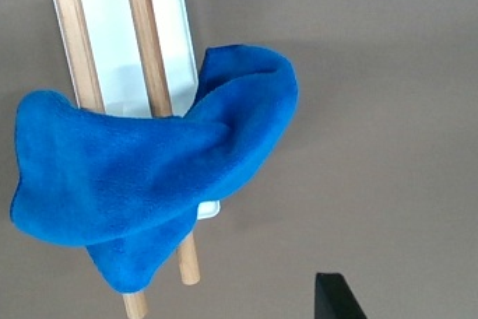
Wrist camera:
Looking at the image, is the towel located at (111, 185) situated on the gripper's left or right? left
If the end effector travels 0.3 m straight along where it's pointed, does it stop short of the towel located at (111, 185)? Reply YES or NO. NO
